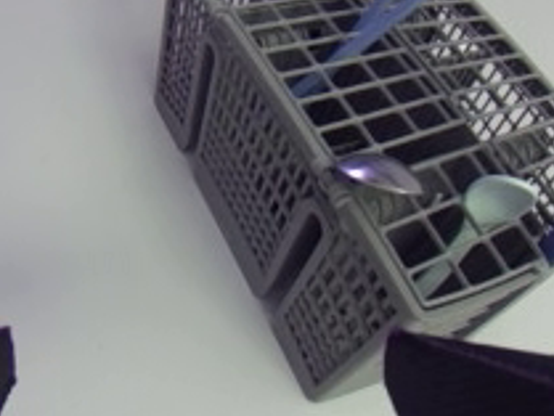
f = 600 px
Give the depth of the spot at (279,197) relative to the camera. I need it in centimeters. 26.2cm.
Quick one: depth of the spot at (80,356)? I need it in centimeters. 27.0cm.
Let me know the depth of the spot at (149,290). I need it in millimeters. 298mm.
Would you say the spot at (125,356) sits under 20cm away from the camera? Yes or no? No.
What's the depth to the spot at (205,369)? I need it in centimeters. 28.2cm.
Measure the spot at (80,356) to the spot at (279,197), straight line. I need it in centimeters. 12.0cm.
